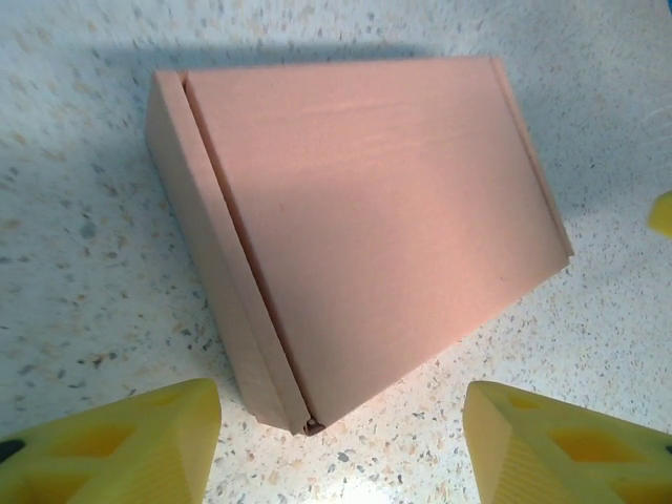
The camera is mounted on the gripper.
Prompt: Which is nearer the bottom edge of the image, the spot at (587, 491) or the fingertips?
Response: the spot at (587, 491)

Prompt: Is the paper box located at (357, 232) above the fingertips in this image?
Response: yes

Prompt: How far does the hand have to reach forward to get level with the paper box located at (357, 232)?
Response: 2 inches

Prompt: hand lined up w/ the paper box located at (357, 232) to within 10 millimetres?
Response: no

